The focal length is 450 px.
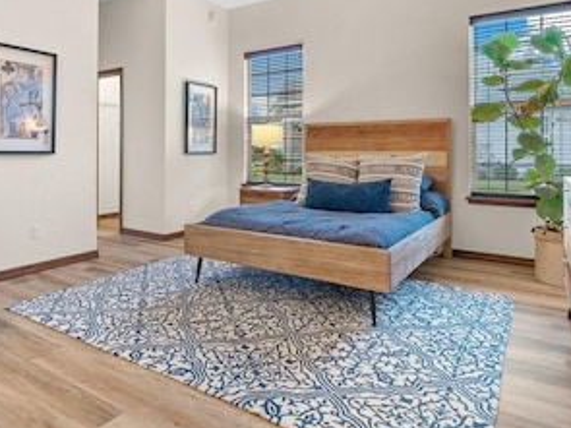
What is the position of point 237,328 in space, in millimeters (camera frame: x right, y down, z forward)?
(-308, 638, 2729)

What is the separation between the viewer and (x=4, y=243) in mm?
3375

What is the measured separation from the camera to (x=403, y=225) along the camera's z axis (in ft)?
10.7

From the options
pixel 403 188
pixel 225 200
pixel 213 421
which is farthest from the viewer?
pixel 225 200

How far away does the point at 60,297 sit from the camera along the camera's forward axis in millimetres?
3093

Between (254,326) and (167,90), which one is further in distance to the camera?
(167,90)

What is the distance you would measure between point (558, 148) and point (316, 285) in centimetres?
245

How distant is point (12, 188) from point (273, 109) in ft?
10.3

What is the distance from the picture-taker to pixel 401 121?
4.56 metres

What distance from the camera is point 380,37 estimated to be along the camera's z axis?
462 cm

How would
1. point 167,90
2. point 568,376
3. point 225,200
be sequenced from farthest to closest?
point 225,200 → point 167,90 → point 568,376

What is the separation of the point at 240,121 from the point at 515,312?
12.4 feet

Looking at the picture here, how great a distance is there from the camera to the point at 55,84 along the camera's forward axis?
11.7 ft

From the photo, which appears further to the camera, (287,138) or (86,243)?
(287,138)

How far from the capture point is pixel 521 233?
168 inches

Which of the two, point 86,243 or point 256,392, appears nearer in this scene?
point 256,392

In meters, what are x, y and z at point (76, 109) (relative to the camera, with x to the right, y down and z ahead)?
(-1.93, -0.96, 3.81)

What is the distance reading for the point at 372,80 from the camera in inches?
186

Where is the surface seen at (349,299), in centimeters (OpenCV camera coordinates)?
(40, 55, 328)

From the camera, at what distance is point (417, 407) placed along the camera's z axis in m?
2.05

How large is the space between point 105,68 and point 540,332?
5001mm

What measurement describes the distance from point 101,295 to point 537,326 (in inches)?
109

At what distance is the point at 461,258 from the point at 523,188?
833mm
